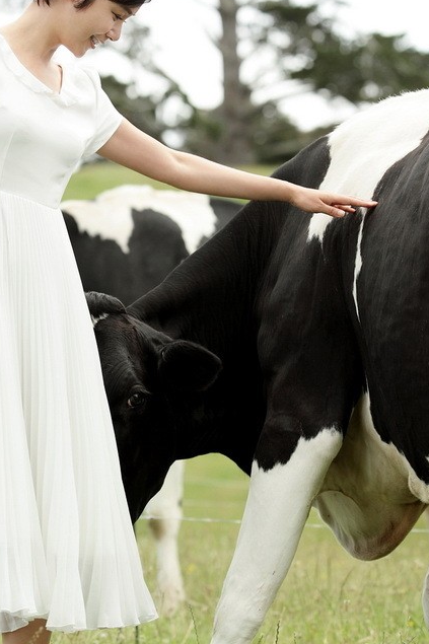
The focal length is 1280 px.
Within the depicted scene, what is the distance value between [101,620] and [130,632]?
87.2 inches

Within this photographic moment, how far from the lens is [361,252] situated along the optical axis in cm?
380

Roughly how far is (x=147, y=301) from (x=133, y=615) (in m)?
1.27

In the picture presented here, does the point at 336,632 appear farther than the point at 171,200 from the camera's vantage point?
No

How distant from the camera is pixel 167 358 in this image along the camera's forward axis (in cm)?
418

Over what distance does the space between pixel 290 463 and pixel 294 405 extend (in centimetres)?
18

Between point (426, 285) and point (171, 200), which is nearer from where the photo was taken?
point (426, 285)

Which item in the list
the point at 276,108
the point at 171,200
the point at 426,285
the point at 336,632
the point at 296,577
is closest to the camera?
the point at 426,285

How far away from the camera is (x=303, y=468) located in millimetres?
3888

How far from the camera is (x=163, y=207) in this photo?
8633 mm

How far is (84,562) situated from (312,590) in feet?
10.6

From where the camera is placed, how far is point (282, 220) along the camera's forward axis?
14.5 feet

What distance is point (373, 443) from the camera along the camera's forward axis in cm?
393

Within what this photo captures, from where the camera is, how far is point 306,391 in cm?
393

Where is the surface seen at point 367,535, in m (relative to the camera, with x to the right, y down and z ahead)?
(0.50, 0.70, 4.34)

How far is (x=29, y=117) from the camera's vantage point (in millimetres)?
3527

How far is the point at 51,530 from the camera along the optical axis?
3.49 m

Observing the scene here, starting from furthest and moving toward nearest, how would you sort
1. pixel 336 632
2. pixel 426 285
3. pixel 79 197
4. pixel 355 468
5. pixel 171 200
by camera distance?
pixel 79 197 > pixel 171 200 > pixel 336 632 > pixel 355 468 > pixel 426 285

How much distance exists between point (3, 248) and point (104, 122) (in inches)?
24.6

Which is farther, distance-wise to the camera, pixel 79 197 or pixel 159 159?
pixel 79 197

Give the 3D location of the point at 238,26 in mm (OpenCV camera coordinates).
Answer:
(592, -7048, 30342)

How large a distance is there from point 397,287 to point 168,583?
4.24 metres

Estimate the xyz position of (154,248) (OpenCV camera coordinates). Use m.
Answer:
(-0.39, -0.48, 8.41)
